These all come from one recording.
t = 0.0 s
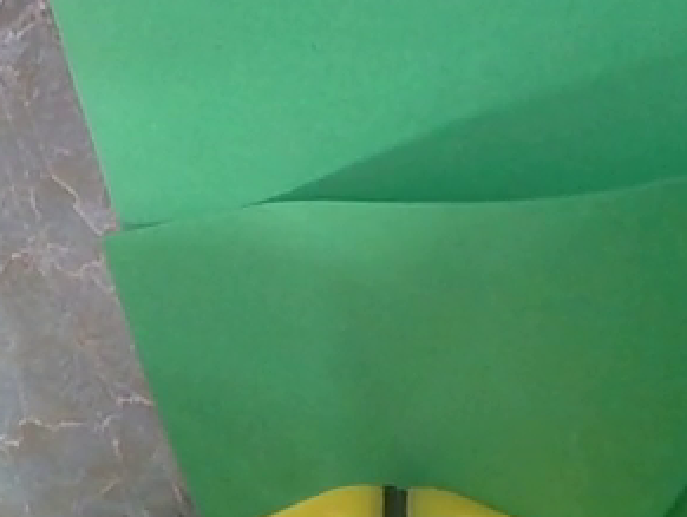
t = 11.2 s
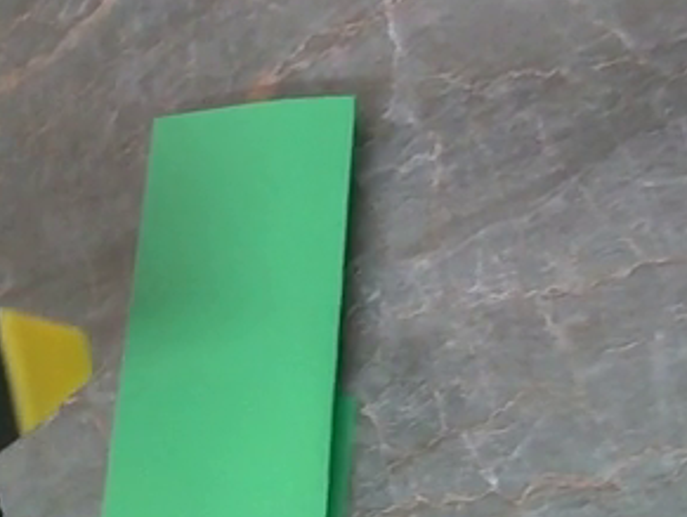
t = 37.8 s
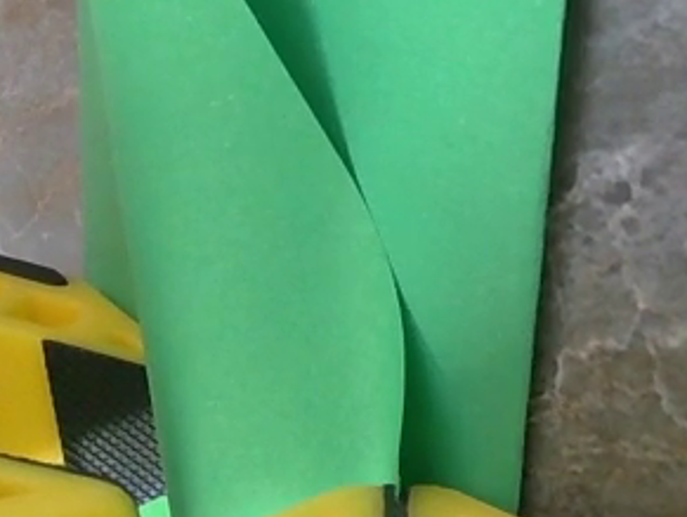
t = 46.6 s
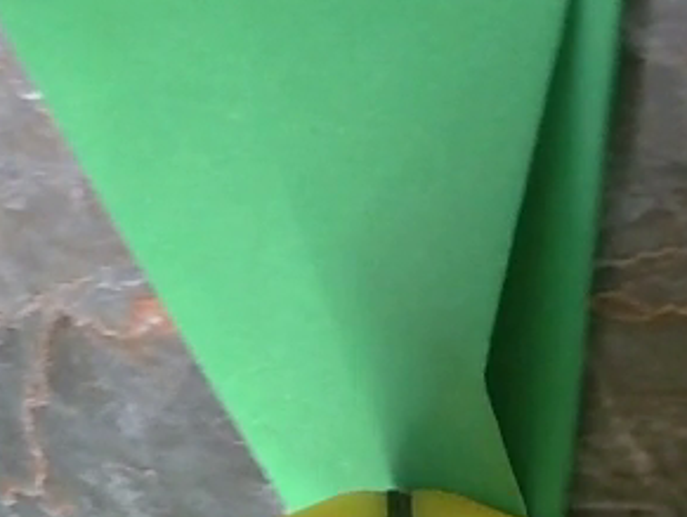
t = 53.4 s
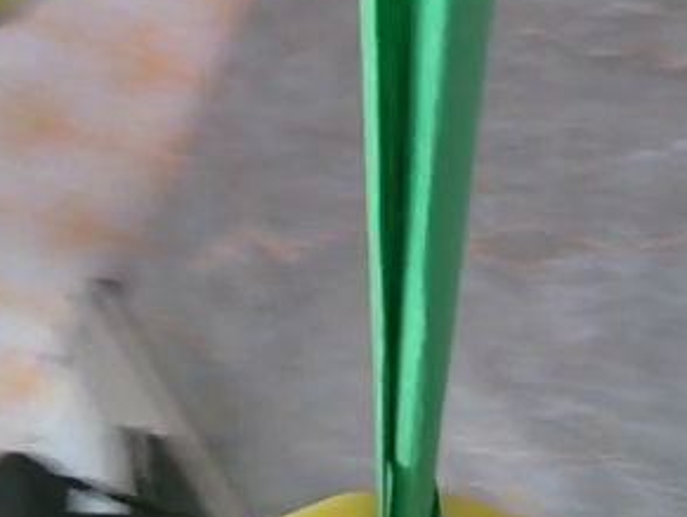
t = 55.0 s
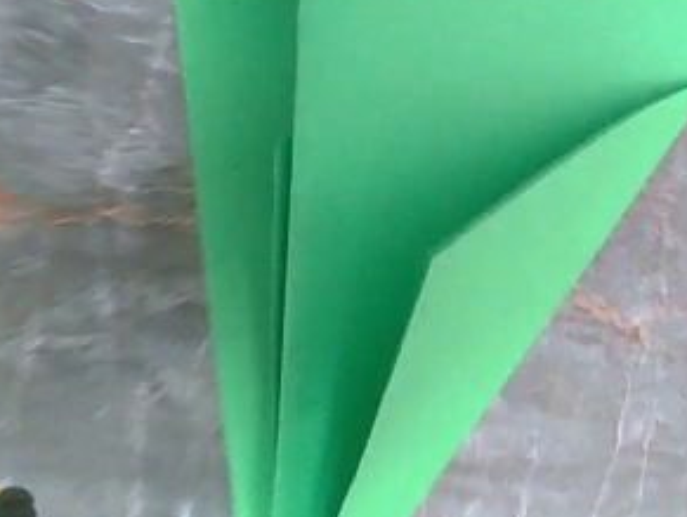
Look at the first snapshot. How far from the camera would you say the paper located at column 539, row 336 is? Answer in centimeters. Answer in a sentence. The camera sees the paper located at column 539, row 336 at a depth of 7.5cm.
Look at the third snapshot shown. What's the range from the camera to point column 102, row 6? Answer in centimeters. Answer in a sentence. Relative to the camera, point column 102, row 6 sits at a depth of 10.5cm.
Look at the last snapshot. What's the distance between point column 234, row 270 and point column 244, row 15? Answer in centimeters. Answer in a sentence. A string stretched from point column 234, row 270 to point column 244, row 15 would measure 3.6cm.
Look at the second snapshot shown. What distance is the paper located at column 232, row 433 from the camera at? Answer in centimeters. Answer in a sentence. The paper located at column 232, row 433 lies at roughly 32.1cm from the camera.
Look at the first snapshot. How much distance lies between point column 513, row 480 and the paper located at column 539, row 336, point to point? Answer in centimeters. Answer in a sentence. The estimated distance from the paper located at column 539, row 336 to point column 513, row 480 is 1.5cm.
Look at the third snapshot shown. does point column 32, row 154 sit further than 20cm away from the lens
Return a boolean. false
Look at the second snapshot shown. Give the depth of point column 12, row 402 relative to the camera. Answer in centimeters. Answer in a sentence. Point column 12, row 402 sits 26.4cm from the camera.
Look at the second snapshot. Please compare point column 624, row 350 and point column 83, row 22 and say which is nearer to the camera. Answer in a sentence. The nearer to the camera, of point column 624, row 350 and point column 83, row 22, is point column 624, row 350.
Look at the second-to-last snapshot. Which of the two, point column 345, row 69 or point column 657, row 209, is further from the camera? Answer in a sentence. Of point column 345, row 69 and point column 657, row 209, the more distant from the viewpoint is point column 345, row 69.
